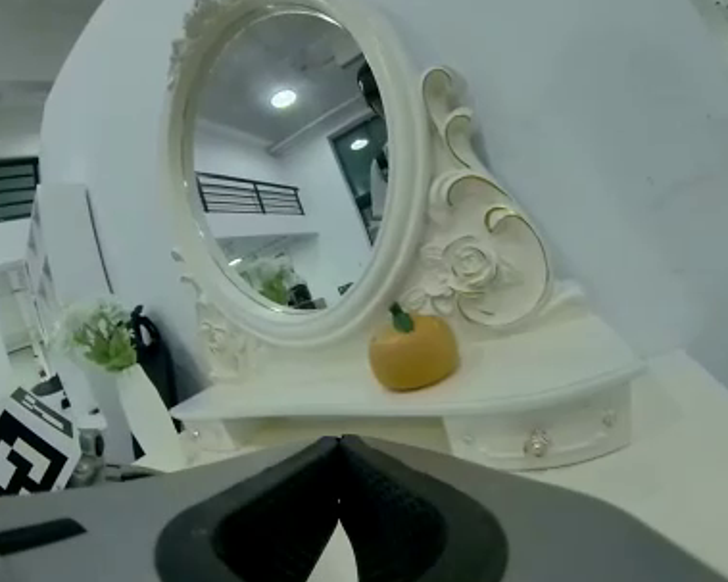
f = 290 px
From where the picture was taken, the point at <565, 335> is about 27.1 cm away.
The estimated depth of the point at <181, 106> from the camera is 48.4 cm.
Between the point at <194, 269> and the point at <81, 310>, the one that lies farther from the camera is the point at <194, 269>.
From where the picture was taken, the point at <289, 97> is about 42.7 cm away.
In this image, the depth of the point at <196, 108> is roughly 50.5 cm.
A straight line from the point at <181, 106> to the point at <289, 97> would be 27.0 cm long.
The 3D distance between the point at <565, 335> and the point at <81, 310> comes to 65.1 cm.
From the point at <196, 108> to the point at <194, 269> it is 35.2 cm.
